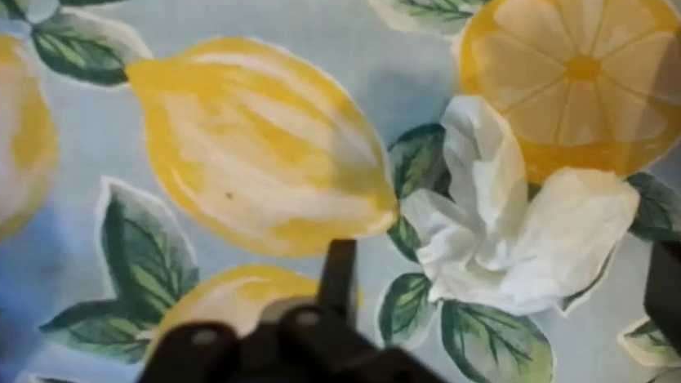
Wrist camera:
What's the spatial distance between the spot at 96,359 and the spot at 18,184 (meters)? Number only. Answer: 0.068
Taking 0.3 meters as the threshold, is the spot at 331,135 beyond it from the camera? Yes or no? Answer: No
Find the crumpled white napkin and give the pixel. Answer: 533,251
